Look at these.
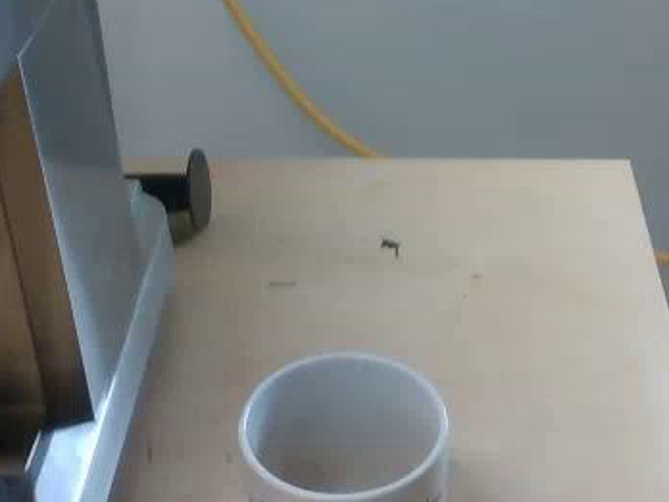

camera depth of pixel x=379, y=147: 137 centimetres.
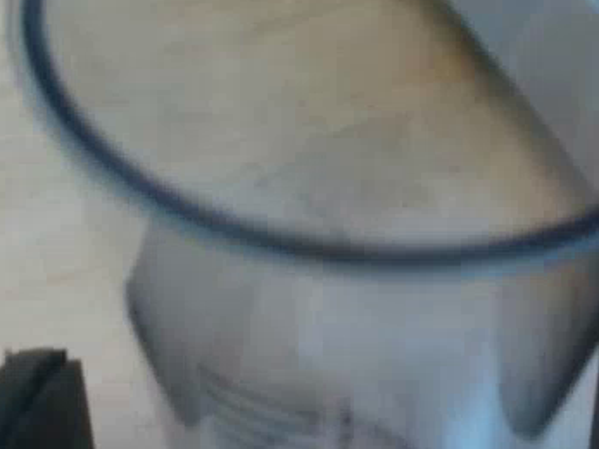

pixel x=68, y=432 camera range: 11 centimetres.
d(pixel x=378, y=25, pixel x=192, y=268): 8 centimetres.
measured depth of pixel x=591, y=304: 19 centimetres.
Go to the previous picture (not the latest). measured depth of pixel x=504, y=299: 67 centimetres.
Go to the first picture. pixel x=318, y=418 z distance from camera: 50 centimetres.
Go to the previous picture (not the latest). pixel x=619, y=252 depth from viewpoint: 70 centimetres.
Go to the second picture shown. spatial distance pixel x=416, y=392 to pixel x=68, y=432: 8 centimetres.
